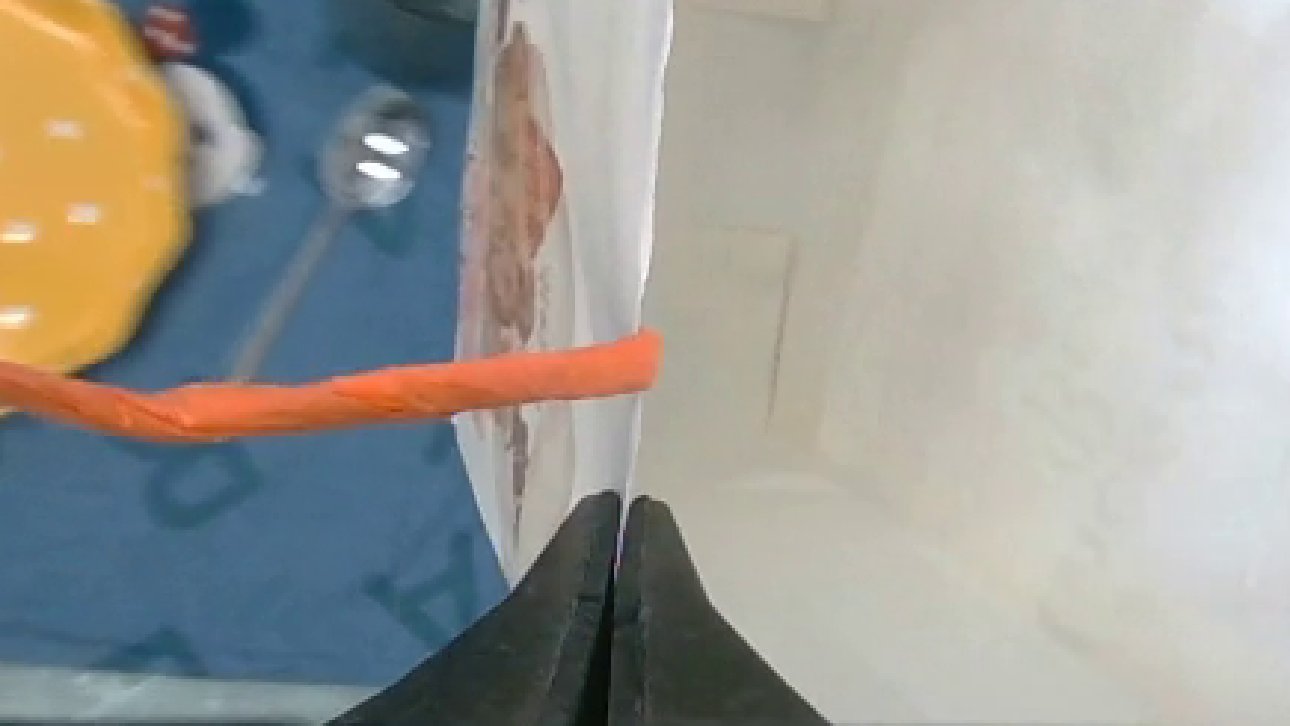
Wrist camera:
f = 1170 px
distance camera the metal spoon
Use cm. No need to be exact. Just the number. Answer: 51
